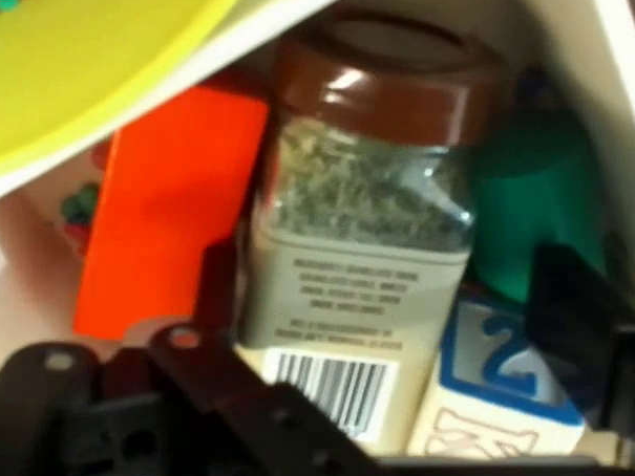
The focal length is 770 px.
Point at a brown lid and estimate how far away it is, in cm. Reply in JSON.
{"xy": [395, 87], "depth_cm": 13.6}
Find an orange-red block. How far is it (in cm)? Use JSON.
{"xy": [167, 217], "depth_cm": 16.0}
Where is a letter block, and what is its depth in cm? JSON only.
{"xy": [492, 385], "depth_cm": 15.8}
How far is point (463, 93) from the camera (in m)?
0.14
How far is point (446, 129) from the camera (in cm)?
13.8
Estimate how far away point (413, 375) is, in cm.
16.3
